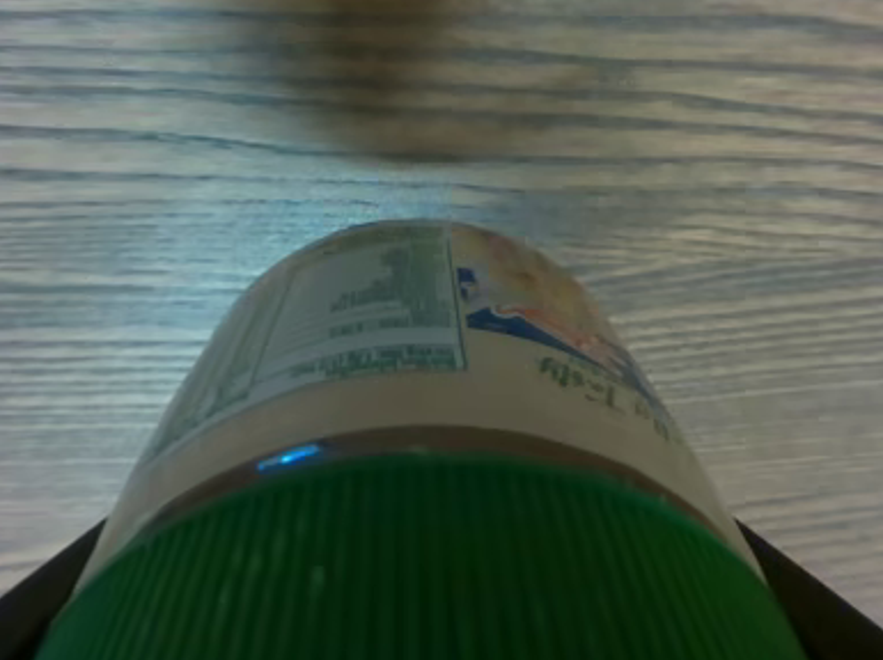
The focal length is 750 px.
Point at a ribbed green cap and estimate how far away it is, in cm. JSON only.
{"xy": [402, 571], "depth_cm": 5.3}
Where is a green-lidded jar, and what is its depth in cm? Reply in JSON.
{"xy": [418, 519], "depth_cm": 5.7}
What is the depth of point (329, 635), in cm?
4.9
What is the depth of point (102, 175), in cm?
15.2
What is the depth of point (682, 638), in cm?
5.4
